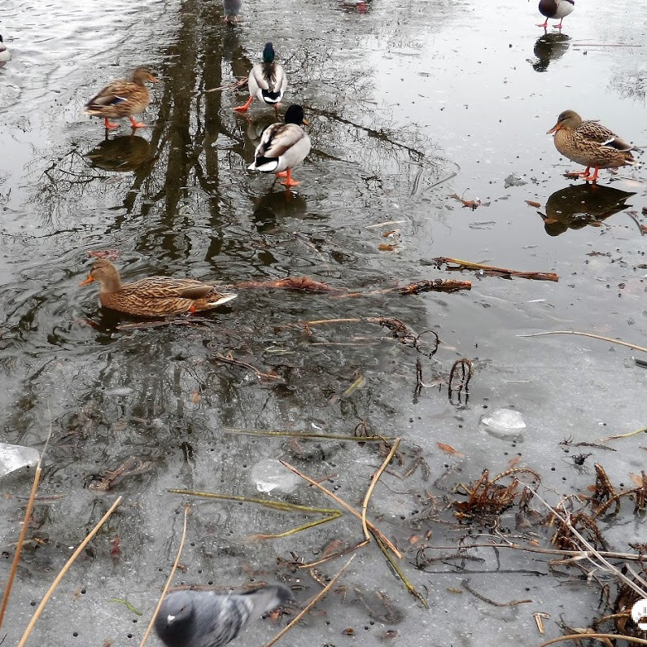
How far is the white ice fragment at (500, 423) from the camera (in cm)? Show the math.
Opposite edges: (480, 423), (525, 423)
Actual size ≈ 24.5 cm
Size in the image = 525 - 480 = 45 px
Focal length ≈ 820 px
Distance from the camera = focal length · actual size / size in the image = 820 · 24.5 / 45 = 446.4 cm
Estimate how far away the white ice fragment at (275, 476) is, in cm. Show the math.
Opposite edges: (250, 477), (300, 477)
Actual size ≈ 25.1 cm
Size in the image = 300 - 250 = 50 px
Distance from the camera = focal length · actual size / size in the image = 820 · 25.1 / 50 = 411.6 cm
